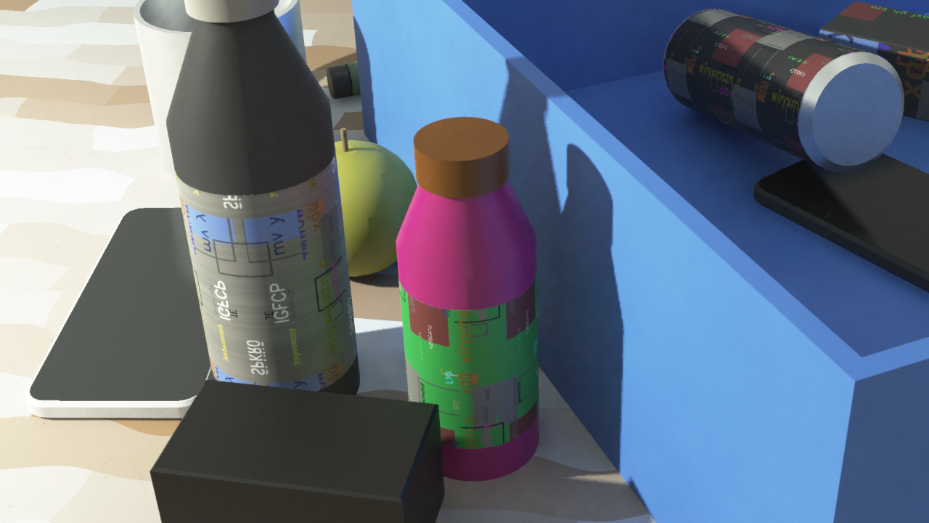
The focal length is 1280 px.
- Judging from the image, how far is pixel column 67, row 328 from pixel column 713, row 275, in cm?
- ~29.0 cm
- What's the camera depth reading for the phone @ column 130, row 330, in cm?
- The phone @ column 130, row 330 sits about 52.0 cm away.
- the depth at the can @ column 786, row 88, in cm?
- Roughly 55.8 cm.
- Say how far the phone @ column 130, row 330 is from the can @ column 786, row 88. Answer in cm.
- I'd say 29.6 cm.
